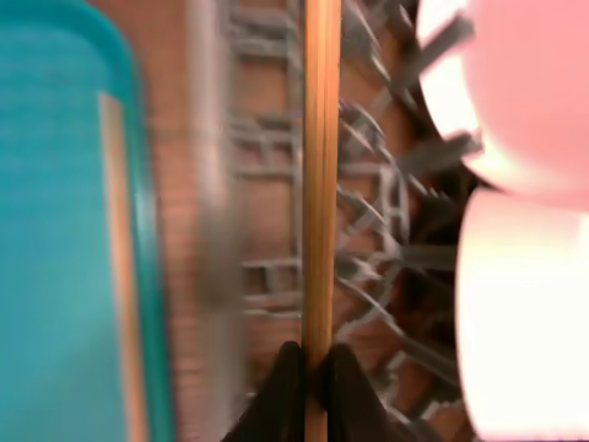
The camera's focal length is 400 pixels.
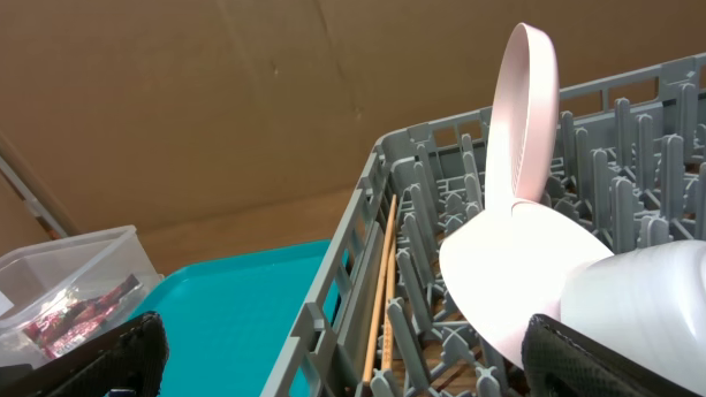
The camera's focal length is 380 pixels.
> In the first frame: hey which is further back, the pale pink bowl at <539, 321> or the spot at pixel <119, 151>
the spot at pixel <119, 151>
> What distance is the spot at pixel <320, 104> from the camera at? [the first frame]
~0.076 metres
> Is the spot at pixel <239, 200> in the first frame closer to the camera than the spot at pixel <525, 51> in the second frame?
yes
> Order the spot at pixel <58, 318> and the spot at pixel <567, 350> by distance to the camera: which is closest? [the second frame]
the spot at pixel <567, 350>
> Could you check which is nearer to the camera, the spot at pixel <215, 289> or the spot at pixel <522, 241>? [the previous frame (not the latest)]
the spot at pixel <522, 241>
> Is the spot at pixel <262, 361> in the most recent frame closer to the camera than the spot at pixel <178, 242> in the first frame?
no
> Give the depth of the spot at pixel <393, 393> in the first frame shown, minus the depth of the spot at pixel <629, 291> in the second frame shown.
0.090 metres
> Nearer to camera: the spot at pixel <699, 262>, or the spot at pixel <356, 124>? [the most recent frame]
the spot at pixel <699, 262>
